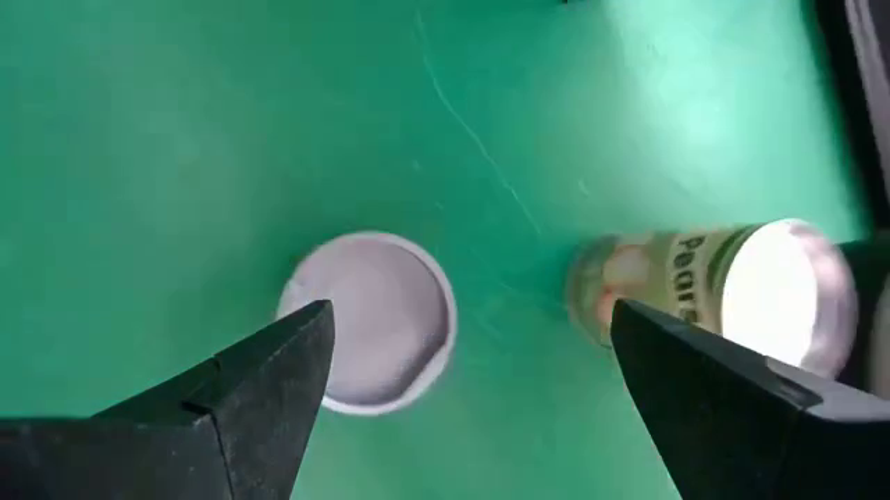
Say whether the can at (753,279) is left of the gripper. No.
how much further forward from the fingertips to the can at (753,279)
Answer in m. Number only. 0.063
